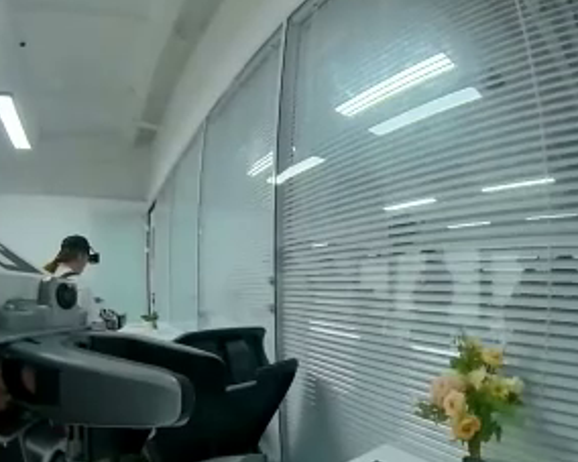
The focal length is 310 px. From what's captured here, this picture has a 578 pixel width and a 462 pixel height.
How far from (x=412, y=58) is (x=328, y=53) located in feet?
1.53

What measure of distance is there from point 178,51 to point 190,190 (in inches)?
73.47

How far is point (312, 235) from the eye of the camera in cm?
110.8

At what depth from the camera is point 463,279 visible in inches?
23.13

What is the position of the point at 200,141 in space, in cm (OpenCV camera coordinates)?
(-73.4, -74.4, 263.8)

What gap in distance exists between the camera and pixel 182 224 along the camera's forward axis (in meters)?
2.95

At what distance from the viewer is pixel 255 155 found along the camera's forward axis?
160.0cm

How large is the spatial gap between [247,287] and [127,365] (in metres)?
1.42

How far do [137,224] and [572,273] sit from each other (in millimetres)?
5656

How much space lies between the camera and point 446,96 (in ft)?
2.29

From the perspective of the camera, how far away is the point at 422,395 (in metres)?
0.62

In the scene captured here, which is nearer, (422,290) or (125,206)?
(422,290)

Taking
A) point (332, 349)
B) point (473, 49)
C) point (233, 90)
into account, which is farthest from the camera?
point (233, 90)

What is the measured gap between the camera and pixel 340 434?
85.6 centimetres

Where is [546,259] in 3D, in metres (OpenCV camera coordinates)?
(0.463, 0.031, 0.443)

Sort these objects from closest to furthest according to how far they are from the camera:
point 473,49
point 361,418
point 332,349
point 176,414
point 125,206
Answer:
point 176,414 < point 473,49 < point 361,418 < point 332,349 < point 125,206

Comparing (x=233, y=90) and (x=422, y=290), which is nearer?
(x=422, y=290)

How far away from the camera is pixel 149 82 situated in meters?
3.92

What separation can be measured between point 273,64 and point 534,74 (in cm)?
131.7

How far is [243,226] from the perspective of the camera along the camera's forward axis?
1640mm

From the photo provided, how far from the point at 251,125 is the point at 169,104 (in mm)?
3097

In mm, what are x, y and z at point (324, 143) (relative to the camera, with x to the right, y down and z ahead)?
(120, -314, 1120)

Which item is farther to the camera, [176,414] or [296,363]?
[296,363]
